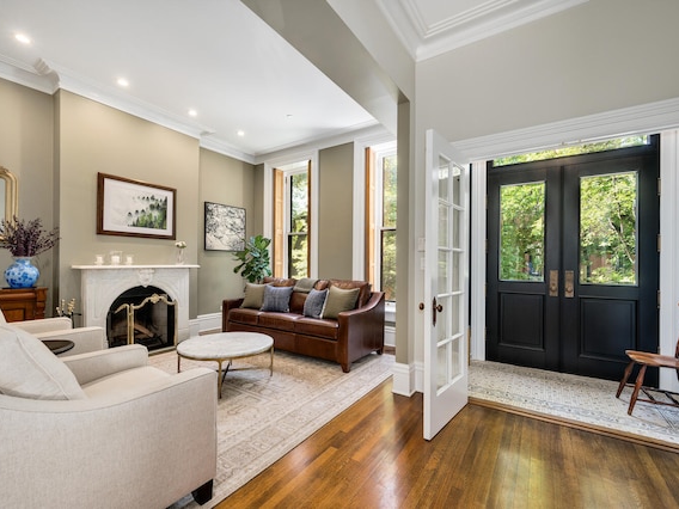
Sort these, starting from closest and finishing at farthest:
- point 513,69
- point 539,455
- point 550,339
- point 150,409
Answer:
1. point 150,409
2. point 539,455
3. point 513,69
4. point 550,339

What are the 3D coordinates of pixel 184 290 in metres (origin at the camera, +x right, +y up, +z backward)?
(-2.28, -0.54, -4.68)

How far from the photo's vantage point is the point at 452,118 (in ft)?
9.36

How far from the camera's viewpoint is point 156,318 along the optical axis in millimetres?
4487

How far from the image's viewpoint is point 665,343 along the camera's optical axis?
2888 millimetres

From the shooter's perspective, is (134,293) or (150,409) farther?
(134,293)

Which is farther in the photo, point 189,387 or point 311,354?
point 311,354

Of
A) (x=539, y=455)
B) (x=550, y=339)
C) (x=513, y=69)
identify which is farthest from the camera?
(x=550, y=339)

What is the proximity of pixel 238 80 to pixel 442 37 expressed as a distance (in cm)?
223

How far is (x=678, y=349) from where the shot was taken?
8.44ft

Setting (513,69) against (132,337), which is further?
(132,337)

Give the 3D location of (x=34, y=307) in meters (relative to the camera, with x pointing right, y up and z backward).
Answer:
(-3.13, -0.54, -3.26)

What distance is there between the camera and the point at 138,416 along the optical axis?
1.30 m

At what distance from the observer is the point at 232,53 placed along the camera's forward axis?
313 cm

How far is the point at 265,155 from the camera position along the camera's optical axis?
604 cm

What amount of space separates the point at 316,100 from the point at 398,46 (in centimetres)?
157

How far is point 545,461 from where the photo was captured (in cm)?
193

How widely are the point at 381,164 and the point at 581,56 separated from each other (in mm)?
2930

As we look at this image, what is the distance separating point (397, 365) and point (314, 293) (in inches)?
64.8

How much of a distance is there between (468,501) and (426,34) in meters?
3.46

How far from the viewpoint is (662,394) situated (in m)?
2.84

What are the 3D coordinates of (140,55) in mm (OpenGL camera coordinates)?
(-2013, 2014, -3216)

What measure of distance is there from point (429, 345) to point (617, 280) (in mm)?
2411
